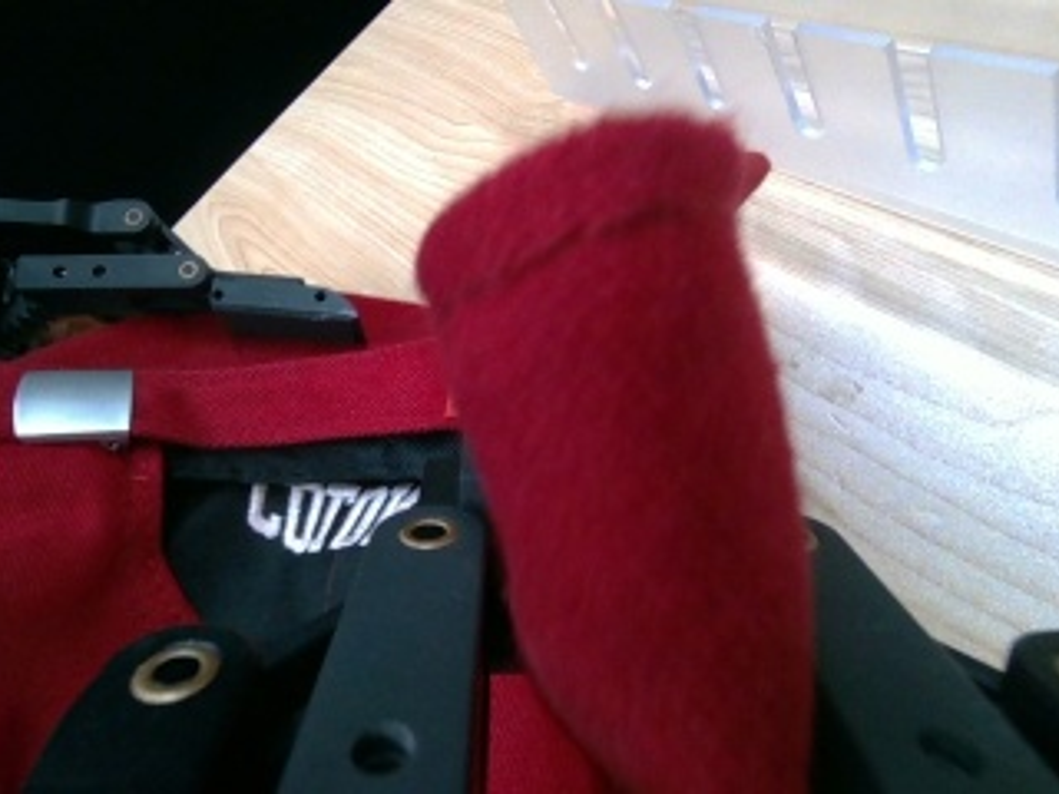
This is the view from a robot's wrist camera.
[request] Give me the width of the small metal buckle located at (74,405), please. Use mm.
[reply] Roughly 14mm.
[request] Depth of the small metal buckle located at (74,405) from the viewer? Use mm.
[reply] Roughly 146mm.
